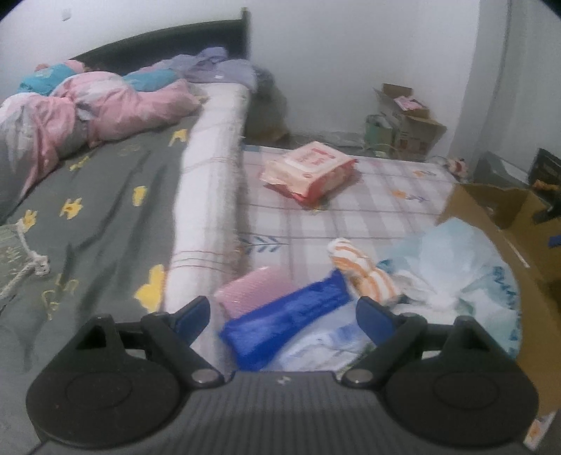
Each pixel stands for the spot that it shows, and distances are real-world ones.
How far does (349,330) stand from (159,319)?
168mm

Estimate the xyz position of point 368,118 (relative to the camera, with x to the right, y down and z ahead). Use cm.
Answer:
(58.0, -84.4, 164.6)

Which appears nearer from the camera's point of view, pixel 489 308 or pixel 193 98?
pixel 489 308

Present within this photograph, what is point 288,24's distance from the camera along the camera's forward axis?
50.44 inches

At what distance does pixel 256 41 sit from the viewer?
1358 millimetres

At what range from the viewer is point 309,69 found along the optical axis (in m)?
1.514

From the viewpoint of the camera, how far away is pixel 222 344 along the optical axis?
23.4cm

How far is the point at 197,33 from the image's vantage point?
47.80 inches

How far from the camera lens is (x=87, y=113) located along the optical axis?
1.904ft

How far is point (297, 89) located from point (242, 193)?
4.930 ft

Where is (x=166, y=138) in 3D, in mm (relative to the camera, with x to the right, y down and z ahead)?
(-311, -255, 588)

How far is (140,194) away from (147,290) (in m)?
0.237

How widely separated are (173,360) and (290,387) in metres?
0.036

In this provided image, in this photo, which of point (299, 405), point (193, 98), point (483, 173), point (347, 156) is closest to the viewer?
point (299, 405)

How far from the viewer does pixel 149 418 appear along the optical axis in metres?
0.039

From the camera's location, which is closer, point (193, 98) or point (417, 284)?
point (417, 284)

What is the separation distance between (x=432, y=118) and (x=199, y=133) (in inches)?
62.90

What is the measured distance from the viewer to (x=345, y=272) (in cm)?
30.4

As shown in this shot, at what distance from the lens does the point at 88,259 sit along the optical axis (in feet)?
0.959

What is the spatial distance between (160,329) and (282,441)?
0.205 feet

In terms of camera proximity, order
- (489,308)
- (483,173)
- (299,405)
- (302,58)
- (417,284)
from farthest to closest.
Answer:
(302,58) → (483,173) → (417,284) → (489,308) → (299,405)

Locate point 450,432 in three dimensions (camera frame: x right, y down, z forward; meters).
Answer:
(0.033, 0.040, 0.034)

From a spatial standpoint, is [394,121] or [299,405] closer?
[299,405]
